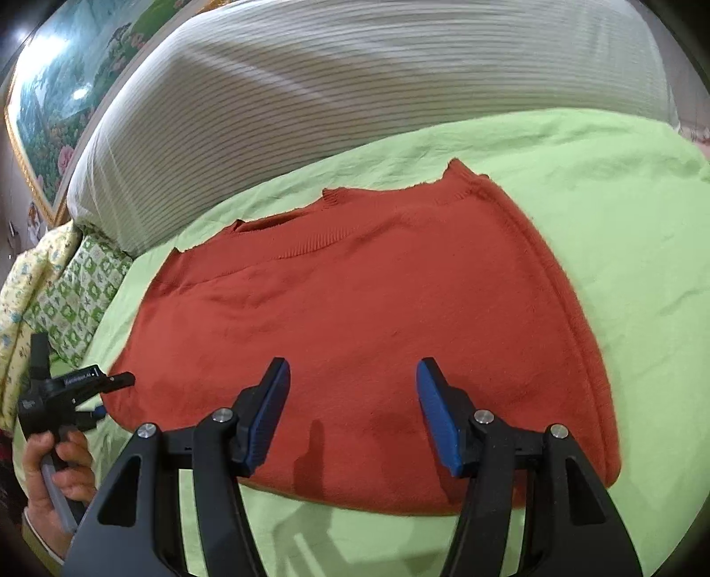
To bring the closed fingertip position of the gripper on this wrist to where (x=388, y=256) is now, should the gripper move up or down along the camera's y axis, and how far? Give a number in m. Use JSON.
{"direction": "up", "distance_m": 0.067}

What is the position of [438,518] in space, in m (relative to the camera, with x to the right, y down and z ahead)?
(0.039, 0.099, 0.089)

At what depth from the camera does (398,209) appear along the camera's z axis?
0.753 ft

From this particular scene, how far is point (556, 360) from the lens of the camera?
0.107 meters

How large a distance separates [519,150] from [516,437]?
0.311 metres

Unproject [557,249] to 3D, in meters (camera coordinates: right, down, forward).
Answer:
(0.151, -0.035, 0.157)

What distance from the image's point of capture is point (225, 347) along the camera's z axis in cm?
20.9

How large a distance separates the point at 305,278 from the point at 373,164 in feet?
0.619

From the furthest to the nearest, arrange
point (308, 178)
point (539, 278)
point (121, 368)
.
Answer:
1. point (308, 178)
2. point (121, 368)
3. point (539, 278)

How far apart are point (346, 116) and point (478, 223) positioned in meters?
0.247

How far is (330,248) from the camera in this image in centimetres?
23.7

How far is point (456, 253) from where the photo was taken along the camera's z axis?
0.176m

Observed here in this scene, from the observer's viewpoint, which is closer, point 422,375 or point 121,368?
point 422,375

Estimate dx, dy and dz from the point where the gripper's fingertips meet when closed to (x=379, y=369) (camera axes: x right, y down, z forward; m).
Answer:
(0.014, 0.002, 0.015)

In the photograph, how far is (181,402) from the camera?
7.11 inches

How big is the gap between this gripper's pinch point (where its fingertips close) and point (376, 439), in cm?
3.5

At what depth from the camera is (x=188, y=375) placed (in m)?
0.200

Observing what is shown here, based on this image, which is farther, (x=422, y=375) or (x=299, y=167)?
(x=299, y=167)

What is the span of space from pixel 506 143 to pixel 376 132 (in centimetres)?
17.2

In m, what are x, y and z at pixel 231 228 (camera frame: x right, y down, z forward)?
(-0.167, -0.096, 0.348)

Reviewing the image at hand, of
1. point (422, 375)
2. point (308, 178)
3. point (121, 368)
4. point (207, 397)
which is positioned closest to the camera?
point (422, 375)

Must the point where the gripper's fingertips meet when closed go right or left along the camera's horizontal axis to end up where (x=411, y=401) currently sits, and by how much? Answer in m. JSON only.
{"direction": "right", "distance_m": 0.028}

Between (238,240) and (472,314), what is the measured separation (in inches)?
10.98

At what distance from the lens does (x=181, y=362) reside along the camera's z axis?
213 mm

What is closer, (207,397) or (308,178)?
(207,397)

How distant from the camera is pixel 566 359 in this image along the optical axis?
0.341 feet

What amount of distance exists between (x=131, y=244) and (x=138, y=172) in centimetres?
21.2
